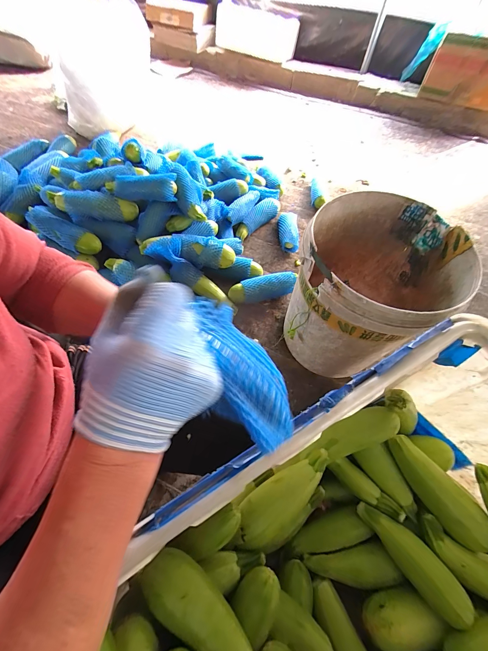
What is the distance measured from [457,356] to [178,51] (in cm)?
214.8

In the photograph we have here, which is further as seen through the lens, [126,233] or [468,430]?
[126,233]

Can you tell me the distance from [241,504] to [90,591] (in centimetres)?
33.3

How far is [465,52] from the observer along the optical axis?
1.285 m

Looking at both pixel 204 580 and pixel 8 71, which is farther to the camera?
pixel 8 71

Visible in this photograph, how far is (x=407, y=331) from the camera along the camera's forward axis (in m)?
0.445

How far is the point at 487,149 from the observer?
56.06 inches

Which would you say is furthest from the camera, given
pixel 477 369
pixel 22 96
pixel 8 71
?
pixel 8 71

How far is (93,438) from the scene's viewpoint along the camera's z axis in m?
0.167

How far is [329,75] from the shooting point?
5.360ft

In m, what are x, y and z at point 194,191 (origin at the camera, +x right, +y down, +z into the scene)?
(-0.145, -0.395, 0.791)

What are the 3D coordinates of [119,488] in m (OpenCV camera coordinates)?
(-0.079, 0.103, 0.172)

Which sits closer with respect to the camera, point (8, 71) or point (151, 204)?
point (151, 204)

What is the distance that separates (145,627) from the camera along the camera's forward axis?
0.322 metres

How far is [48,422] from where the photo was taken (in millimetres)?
308

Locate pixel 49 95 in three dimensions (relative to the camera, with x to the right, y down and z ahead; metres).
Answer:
(-1.035, -1.224, 1.417)

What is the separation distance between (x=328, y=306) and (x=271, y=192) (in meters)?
0.719

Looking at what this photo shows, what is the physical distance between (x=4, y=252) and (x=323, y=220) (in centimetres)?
51.8

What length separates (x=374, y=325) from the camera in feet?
1.472

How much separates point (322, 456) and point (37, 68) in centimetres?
245.6

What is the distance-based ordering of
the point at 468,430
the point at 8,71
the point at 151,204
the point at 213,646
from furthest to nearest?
the point at 8,71, the point at 151,204, the point at 468,430, the point at 213,646

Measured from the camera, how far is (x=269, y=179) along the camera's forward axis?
1061mm

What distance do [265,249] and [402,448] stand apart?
69.9 centimetres
